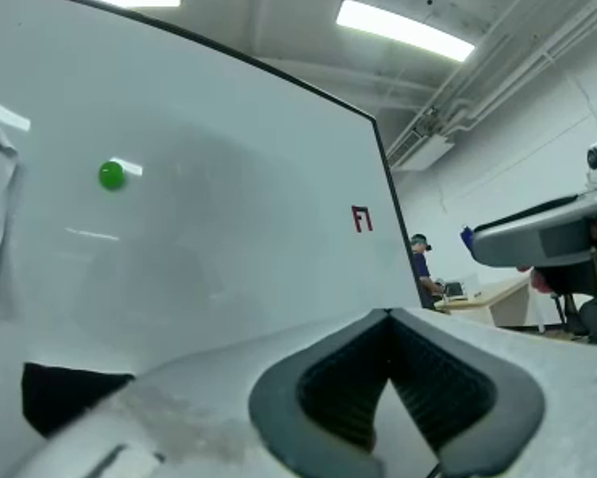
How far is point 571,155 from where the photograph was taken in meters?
1.380

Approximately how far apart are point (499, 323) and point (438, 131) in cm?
266.7

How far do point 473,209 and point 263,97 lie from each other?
3452 mm

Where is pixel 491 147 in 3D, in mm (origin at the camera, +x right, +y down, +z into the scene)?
(2482, -1130, 2344)

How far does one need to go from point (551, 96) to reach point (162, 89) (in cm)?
339.4

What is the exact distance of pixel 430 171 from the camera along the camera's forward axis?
3492mm

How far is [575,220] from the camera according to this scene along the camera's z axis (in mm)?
78

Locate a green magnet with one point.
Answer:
(110, 173)

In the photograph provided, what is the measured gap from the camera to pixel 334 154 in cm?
47.6

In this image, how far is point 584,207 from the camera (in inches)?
2.86

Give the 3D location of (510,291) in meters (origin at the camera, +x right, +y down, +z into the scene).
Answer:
(2.319, 0.748, 2.123)

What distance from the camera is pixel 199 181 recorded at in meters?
0.322

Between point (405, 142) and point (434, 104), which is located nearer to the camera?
point (434, 104)

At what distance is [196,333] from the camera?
10.95 inches

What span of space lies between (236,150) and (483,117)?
321.5 centimetres

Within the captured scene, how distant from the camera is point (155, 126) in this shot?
0.302 m

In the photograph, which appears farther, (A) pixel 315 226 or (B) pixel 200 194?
(A) pixel 315 226

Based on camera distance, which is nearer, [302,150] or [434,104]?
[302,150]
